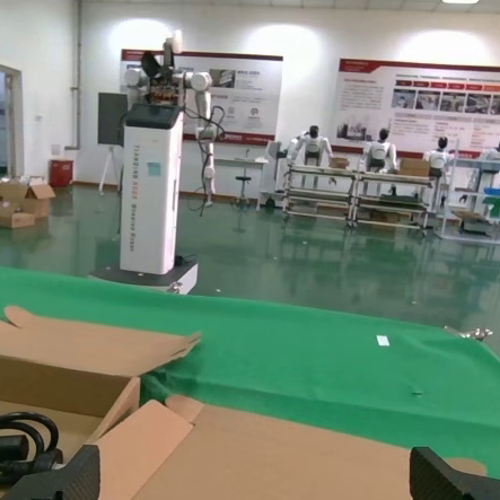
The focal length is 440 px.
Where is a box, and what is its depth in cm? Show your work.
Location: (411, 166)
Edges: (399, 165), (429, 169)
Span in the image = √((429 - 399)² + (169 - 165)²) = 30 px
Physical span ≈ 36.6 cm
Distance from the camera = focal length × physical span / span in the image = 440 × 36.6 / 30 = 536.8 cm
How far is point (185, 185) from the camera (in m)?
6.158
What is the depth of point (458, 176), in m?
5.589
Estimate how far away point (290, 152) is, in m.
5.945
